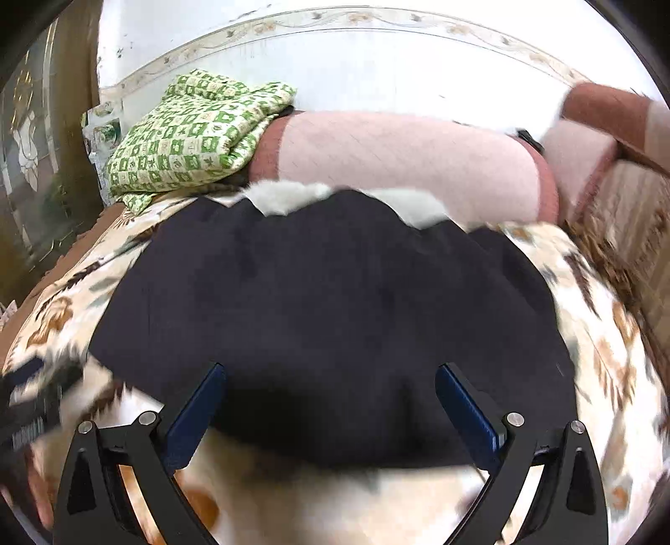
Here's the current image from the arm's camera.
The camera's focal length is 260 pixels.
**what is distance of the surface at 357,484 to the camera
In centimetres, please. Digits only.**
15.5

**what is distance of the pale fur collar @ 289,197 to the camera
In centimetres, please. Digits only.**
37.1

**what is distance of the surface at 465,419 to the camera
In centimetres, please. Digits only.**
7.8

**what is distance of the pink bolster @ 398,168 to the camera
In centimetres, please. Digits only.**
48.0

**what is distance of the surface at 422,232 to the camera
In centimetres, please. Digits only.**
24.1

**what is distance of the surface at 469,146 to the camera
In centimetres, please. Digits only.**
45.8

